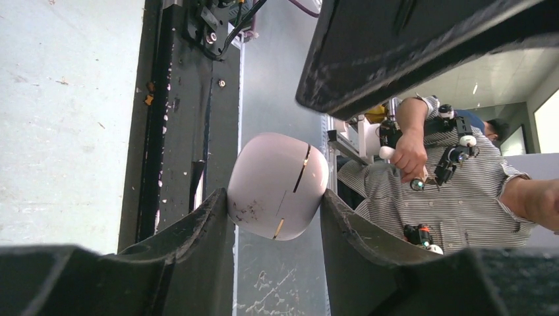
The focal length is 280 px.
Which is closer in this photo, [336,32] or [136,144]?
[336,32]

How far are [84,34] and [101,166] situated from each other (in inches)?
4.18

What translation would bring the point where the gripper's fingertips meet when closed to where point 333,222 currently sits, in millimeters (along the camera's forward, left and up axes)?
(-47, -21, -6)

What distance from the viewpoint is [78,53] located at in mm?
219

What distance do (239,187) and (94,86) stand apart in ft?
0.592

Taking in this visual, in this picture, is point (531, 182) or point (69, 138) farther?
point (531, 182)

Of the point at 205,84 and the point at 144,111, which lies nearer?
the point at 144,111

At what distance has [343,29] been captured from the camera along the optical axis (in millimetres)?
85

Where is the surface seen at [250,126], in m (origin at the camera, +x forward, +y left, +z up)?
(0.424, 0.047, 0.048)

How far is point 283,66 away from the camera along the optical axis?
0.549 meters

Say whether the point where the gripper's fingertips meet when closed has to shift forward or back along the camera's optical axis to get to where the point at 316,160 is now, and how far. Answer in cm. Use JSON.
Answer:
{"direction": "back", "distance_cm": 2.1}

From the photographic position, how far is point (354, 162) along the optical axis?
1076 mm

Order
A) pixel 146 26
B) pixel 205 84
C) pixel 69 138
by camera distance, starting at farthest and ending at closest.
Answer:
pixel 205 84 > pixel 146 26 > pixel 69 138

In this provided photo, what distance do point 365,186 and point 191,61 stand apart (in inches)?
33.40

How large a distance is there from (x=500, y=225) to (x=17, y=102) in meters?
1.071

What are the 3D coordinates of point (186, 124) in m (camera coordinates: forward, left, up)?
(0.311, 0.104, 0.037)

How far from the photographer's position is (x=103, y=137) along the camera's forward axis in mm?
231

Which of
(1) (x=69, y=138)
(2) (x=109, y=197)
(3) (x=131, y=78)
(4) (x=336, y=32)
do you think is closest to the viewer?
(4) (x=336, y=32)

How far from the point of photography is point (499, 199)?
851 mm

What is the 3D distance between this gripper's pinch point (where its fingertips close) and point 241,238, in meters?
0.251

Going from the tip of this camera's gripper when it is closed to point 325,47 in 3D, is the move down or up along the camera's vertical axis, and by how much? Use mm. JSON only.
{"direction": "up", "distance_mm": 52}

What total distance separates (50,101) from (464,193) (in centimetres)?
101.1

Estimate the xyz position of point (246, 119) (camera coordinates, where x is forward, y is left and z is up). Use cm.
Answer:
(41.6, 5.2, 5.7)

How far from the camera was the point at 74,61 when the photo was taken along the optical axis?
216 mm

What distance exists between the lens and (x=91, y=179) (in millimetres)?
221

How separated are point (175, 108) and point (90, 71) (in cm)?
8.6

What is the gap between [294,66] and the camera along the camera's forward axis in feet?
1.966
